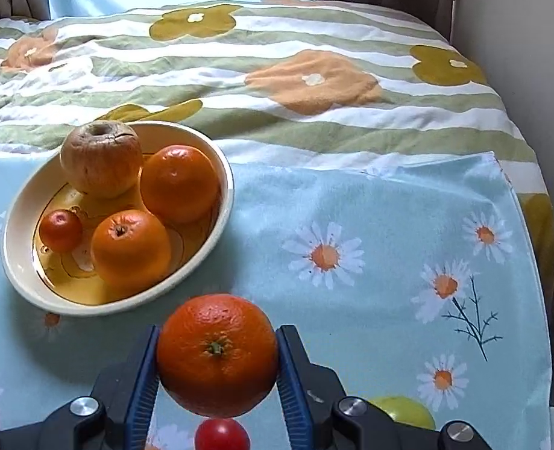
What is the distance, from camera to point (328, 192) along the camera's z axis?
0.32 metres

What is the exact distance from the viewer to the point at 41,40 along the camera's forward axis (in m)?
0.98

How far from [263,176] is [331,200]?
2.56 inches

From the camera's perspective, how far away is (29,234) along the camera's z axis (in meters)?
0.27

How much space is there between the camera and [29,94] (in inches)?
31.40

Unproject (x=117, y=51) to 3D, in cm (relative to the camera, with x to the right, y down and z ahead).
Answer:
(-42.4, -49.3, 87.9)

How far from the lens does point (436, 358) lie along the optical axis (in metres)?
0.23

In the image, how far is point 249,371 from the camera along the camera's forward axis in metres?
0.10

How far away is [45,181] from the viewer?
0.979 ft

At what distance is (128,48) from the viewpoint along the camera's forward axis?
0.89 metres

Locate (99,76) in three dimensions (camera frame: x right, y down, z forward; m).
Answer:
(-0.440, -0.393, 0.819)

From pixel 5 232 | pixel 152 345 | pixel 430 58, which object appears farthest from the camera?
pixel 430 58

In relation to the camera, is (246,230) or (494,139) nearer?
(246,230)

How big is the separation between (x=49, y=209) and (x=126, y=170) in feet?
0.32

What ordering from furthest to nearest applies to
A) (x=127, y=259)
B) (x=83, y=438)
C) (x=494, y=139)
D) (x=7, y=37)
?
(x=7, y=37) → (x=494, y=139) → (x=127, y=259) → (x=83, y=438)

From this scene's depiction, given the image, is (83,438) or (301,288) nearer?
(83,438)

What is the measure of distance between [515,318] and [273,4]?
3.639ft

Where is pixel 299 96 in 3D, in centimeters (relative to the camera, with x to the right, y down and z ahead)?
(5.1, -25.4, 70.7)

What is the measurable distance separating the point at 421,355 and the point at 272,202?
0.17m

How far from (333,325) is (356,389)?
0.05 metres

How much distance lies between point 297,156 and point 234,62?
0.36 metres

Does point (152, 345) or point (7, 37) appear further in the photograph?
point (7, 37)

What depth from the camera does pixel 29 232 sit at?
0.896 feet
